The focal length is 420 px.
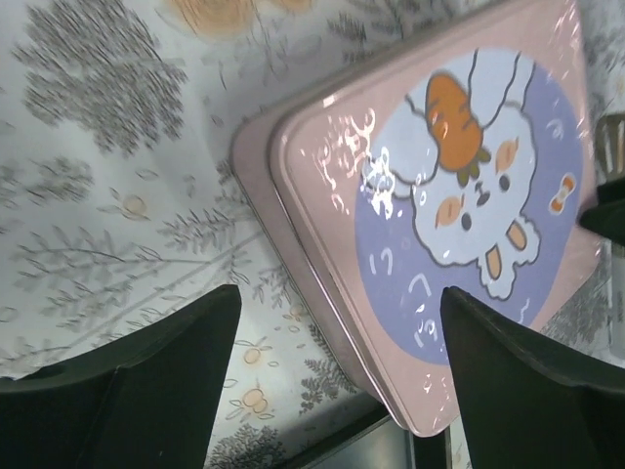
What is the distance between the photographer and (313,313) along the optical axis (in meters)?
0.233

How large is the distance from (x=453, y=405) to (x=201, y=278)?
151mm

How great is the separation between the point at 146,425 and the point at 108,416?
0.58 inches

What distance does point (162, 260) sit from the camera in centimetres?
19.6

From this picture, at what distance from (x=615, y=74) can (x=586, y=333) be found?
0.873 ft

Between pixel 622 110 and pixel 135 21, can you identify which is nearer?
pixel 135 21

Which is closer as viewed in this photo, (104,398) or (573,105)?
(104,398)

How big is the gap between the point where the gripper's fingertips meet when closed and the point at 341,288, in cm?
3.2

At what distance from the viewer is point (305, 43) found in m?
0.216

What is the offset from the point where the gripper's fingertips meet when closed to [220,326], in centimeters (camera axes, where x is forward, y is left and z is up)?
(-2.0, 3.8, -0.7)

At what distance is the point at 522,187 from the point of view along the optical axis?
0.226m

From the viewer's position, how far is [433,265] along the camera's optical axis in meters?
0.205

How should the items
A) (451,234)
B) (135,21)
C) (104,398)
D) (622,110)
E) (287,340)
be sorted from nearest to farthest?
(104,398) → (135,21) → (451,234) → (287,340) → (622,110)

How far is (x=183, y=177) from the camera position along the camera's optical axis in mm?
195

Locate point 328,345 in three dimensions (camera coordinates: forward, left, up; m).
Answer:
(0.245, -0.010, -0.065)

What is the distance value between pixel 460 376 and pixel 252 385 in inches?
5.39

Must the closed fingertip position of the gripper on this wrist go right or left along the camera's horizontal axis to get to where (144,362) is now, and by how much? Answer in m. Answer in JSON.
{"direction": "left", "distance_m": 0.042}

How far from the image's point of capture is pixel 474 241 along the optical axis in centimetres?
21.7

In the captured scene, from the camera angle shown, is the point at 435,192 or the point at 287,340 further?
the point at 287,340

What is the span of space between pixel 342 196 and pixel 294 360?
11.1 cm

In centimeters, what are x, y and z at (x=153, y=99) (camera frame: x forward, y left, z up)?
(18.4, 6.7, 5.8)

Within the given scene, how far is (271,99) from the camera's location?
211mm

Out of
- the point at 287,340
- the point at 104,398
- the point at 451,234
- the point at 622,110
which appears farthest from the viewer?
the point at 622,110

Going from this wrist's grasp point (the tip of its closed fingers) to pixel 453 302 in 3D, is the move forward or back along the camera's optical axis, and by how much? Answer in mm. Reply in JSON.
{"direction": "back", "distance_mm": 19}

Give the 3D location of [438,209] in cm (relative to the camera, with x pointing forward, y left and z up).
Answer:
(20.1, -6.2, 1.2)

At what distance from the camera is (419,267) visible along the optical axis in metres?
0.201

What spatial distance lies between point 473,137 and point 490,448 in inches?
5.99
